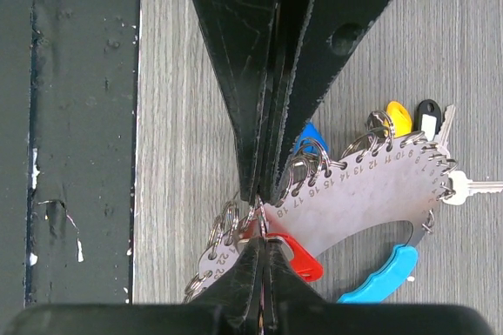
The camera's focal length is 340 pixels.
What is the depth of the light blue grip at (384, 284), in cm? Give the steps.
True span ≈ 1.7 cm
Endpoints: (374, 272), (391, 292)
Apparent span = √((391 - 374)² + (292 - 272)²) = 26 px
Distance from the camera = focal length × true span / apparent span = 340 × 1.7 / 26 = 22.2 cm
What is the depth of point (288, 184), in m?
0.160
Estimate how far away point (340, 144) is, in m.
0.235
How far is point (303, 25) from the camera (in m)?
0.080
